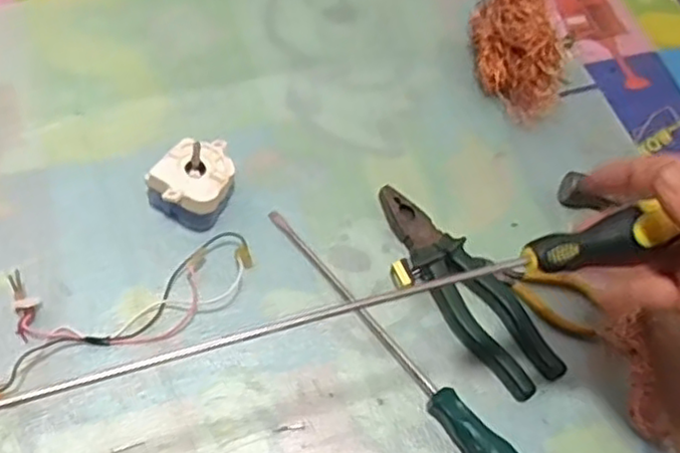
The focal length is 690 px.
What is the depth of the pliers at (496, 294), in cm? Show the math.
Edge pixels: (387, 184), (552, 381)
Physical size across the line of sight ≈ 20.5 cm
Size in the image = √((552 − 387)² + (381 − 184)²) = 257 px
Depth = focal length × physical size ÷ size in the image = 690 × 20.5 ÷ 257 = 55.0 cm
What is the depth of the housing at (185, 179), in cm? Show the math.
Edge pixels: (191, 138), (192, 230)
Physical size across the line of sight ≈ 7.6 cm
Size in the image = √((192 − 191)² + (230 − 138)²) = 92 px
Depth = focal length × physical size ÷ size in the image = 690 × 7.6 ÷ 92 = 57.0 cm
